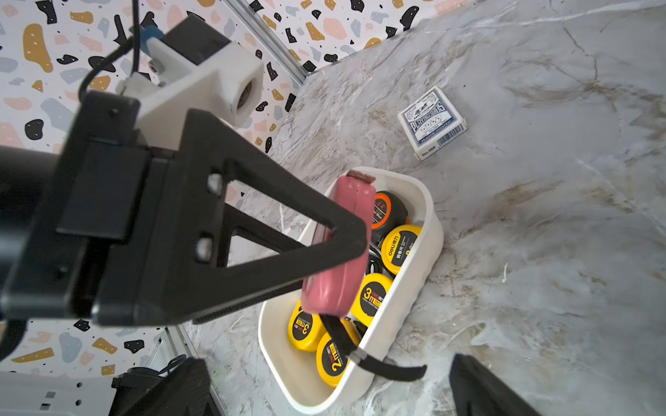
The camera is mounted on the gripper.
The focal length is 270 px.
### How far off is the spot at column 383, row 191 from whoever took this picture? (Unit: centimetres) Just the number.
33.4

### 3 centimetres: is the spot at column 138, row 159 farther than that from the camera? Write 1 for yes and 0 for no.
1

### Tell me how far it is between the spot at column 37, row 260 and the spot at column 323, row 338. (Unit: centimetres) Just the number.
28.1

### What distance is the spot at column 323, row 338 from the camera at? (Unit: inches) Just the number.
12.0

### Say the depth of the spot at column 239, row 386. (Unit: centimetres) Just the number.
40.3

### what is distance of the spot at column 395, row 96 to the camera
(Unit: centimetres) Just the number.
47.3

